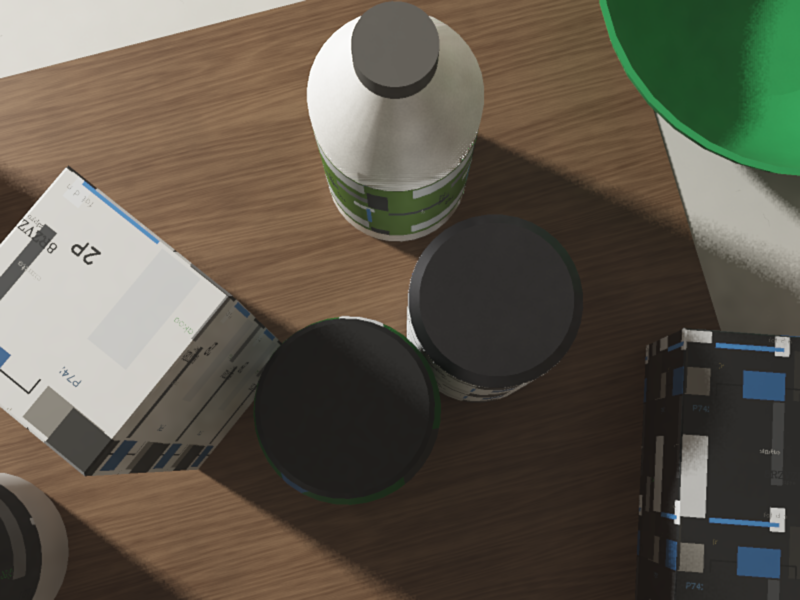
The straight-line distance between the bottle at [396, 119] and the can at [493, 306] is 7.8 centimeters.
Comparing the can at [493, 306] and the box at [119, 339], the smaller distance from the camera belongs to the box.
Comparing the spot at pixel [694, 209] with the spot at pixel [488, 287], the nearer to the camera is the spot at pixel [488, 287].
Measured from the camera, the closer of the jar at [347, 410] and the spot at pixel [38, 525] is the jar at [347, 410].
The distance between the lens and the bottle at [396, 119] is 41.0 centimeters.
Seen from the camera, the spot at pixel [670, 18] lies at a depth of 56.5 centimeters.
